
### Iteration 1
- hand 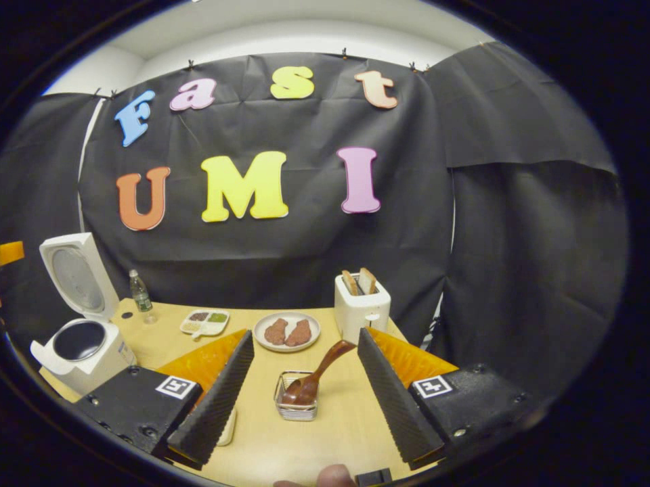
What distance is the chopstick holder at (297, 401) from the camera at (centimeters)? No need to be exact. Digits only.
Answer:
28
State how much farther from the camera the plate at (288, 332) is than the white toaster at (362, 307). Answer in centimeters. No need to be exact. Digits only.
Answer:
9
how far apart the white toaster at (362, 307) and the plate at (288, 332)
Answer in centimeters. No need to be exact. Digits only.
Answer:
26
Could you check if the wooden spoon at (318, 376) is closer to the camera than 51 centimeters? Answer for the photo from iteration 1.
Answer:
yes
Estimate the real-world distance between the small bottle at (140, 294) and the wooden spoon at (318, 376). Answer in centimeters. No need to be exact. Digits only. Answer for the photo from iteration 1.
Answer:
65

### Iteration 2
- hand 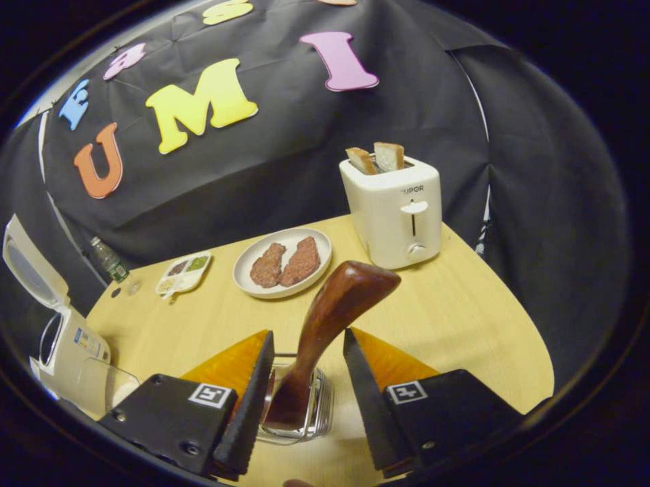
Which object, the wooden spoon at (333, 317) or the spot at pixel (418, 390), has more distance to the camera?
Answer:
wooden spoon at (333, 317)
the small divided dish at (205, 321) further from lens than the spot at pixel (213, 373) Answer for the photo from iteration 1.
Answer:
yes
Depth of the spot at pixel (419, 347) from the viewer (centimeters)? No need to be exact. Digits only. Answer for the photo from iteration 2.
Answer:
21
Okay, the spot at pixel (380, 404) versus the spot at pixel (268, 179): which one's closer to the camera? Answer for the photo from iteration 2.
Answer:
spot at pixel (380, 404)
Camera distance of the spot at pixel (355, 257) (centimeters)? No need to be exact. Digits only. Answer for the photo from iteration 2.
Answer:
40
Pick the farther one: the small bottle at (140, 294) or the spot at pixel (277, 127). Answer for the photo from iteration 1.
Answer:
spot at pixel (277, 127)
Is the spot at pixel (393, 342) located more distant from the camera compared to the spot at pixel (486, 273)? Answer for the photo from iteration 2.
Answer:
no
